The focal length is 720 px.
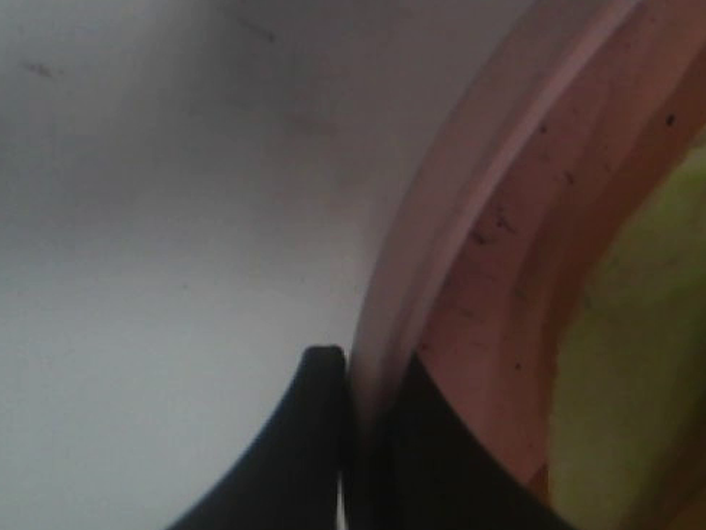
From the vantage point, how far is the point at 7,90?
0.445 feet

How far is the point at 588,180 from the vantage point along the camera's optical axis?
11.7 centimetres

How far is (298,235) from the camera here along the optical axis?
0.175m

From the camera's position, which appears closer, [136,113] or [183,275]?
[136,113]

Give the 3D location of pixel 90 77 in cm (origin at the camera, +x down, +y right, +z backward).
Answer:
(-3.7, -5.1, -14.0)

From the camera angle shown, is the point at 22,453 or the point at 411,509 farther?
the point at 22,453

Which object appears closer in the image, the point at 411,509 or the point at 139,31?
the point at 411,509

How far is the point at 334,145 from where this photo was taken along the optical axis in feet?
0.545

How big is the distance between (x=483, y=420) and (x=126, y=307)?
8.5 centimetres

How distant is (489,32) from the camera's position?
16.4 centimetres

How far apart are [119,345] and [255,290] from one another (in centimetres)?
3.4

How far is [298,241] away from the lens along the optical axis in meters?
0.176

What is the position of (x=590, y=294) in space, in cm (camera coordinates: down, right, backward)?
(0.5, 4.0, -12.4)

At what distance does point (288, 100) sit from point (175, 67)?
0.082 ft

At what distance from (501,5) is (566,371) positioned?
0.084 meters

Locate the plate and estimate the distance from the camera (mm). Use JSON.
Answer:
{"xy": [505, 225], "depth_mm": 119}

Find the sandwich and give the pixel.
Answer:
[700, 312]

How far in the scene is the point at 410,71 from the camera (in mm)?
163

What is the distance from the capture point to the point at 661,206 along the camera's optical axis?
11.9 cm
